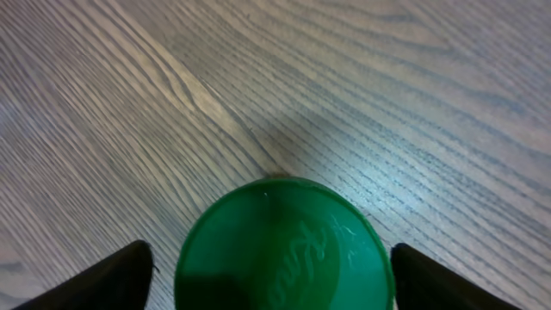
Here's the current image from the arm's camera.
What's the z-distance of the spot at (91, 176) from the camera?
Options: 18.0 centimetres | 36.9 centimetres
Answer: 18.0 centimetres
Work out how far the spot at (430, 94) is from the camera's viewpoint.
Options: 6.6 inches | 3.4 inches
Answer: 6.6 inches
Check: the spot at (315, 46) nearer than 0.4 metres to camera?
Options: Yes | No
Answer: Yes
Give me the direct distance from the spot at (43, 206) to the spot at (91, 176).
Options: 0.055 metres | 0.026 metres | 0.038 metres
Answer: 0.038 metres
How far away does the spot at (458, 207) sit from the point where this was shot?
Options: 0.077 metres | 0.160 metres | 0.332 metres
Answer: 0.160 metres
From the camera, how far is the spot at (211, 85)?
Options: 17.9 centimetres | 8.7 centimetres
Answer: 17.9 centimetres
